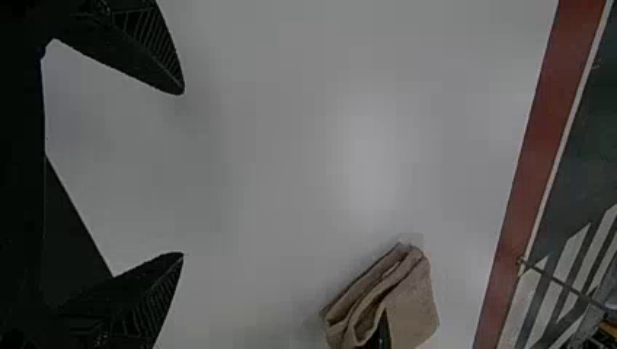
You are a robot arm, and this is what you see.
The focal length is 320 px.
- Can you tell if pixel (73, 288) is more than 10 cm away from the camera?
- yes
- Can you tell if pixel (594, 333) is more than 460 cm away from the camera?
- yes
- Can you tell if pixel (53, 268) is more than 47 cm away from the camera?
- no
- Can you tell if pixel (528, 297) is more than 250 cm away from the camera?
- yes
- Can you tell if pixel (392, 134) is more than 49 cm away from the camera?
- no
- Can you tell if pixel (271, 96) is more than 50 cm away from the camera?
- no
